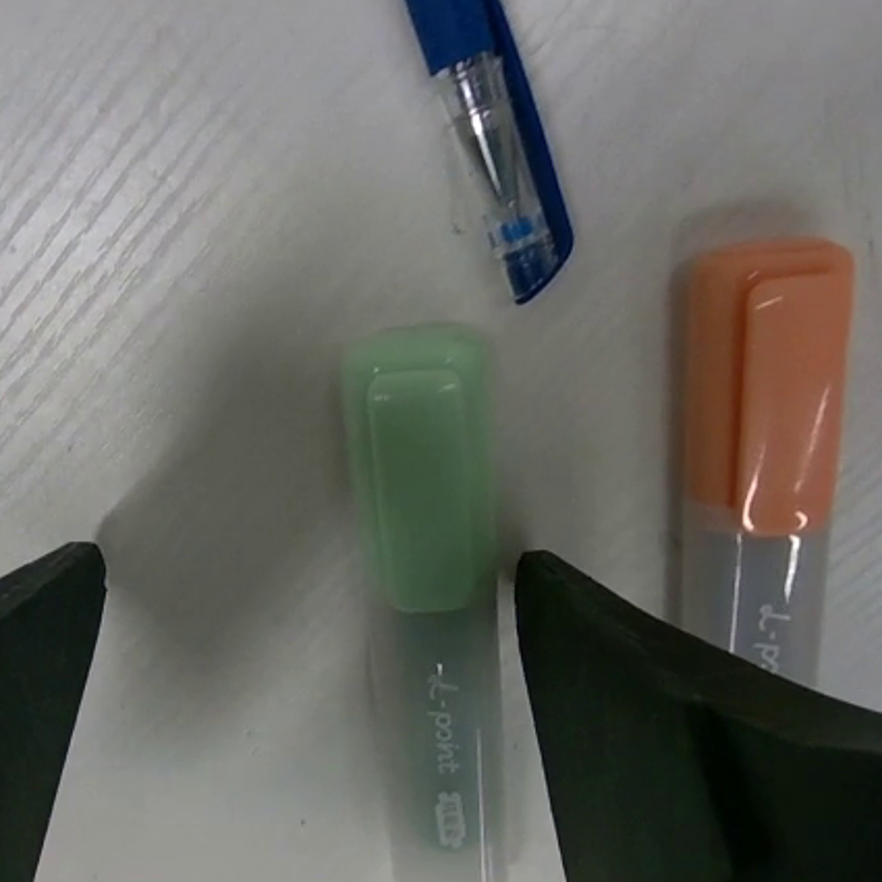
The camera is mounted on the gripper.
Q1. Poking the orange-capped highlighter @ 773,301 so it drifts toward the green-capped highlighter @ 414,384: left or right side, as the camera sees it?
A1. Right.

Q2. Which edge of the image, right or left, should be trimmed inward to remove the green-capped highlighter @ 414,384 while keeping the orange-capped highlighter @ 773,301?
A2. Left.

